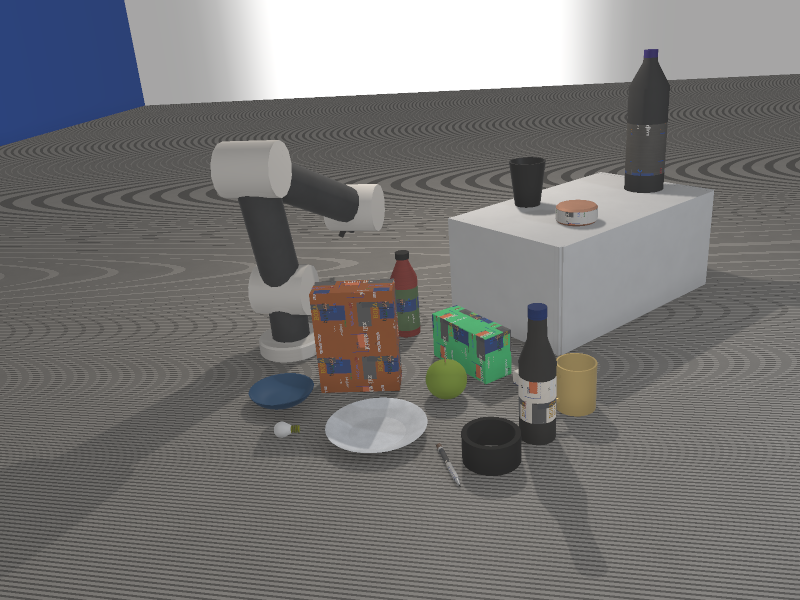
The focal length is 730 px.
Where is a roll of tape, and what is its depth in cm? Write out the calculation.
Position in the image: (491, 456)
Opposite edges: (462, 446), (520, 446)
Apparent size = 520 − 462 = 58 px
True size ≈ 8.8 cm
Distance from the camera = focal length × true size ÷ apparent size = 730 × 8.8 ÷ 58 = 110.8 cm
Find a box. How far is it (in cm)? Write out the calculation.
Position in the image: (472, 343)
Opposite edges: (433, 327), (510, 362)
Apparent size = √((510 − 433)² + (362 − 327)²) = 85 px
True size ≈ 17.2 cm
Distance from the camera = focal length × true size ÷ apparent size = 730 × 17.2 ÷ 85 = 147.7 cm
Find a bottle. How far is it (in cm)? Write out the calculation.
Position in the image: (537, 381)
Opposite edges: (518, 374), (556, 374)
Apparent size = 556 − 518 = 38 px
True size ≈ 5.8 cm
Distance from the camera = focal length × true size ÷ apparent size = 730 × 5.8 ÷ 38 = 111.4 cm
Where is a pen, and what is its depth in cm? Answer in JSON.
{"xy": [448, 464], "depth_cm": 114.0}
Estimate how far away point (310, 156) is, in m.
3.592
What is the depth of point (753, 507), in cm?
101.1
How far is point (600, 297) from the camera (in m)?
1.499
